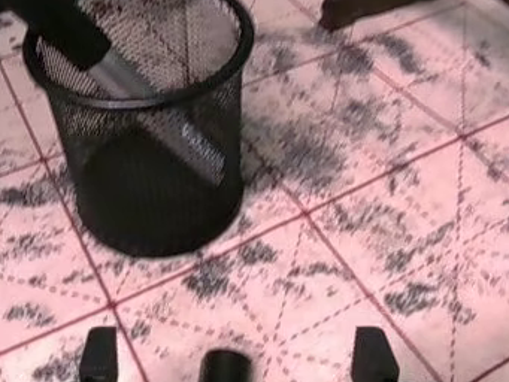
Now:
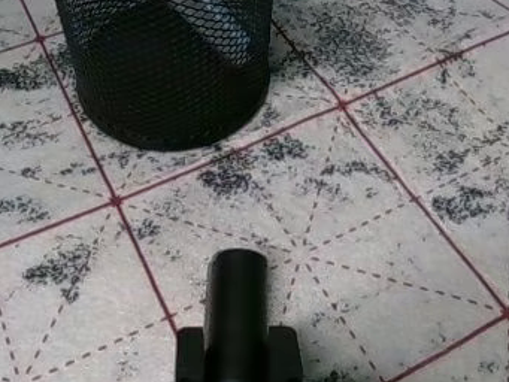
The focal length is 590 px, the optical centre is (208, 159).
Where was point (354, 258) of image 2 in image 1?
[318, 350]
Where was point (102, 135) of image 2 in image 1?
[99, 245]
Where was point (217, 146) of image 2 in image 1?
[199, 253]
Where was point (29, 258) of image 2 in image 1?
[36, 359]
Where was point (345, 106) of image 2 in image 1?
[308, 214]
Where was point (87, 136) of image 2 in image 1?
[86, 247]
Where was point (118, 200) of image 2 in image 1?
[114, 304]
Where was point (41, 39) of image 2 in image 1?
[44, 160]
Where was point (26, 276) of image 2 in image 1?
[34, 375]
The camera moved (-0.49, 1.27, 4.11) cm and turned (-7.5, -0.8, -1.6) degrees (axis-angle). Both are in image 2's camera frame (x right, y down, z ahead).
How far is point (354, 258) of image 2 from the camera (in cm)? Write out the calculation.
Same point in image 1: (318, 350)
Lens distortion: small
Without the rotation = (318, 350) rotated by (7.5, 0.8, 1.6) degrees = (319, 271)
Disparity in x = 319 - 354 = -35 px
Pixels from centre = 319 - 208 = 111 px
Depth = (focal length * move right - pixels from centre * move ahead) / disparity = (590 * (-0.49) - 111 * 4.11) / (-35) = (-289.1 - 456.21) / (-35) = -745.31 / (-35) = 21.3 cm
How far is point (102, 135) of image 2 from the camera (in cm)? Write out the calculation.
Same point in image 1: (99, 245)
Lens distortion: small
Without the rotation = (99, 245) rotated by (7.5, 0.8, 1.6) degrees = (107, 164)
Disparity in y = 164 - 135 = 29 px
Pixels from centre = 164 - 159 = 5 px
Depth = (focal length * move down - pixels from centre * move ahead) / disparity = (590 * 1.27 - 5 * 4.11) / 29 = (749.3 - 20.55) / 29 = 728.75 / 29 = 25.1 cm
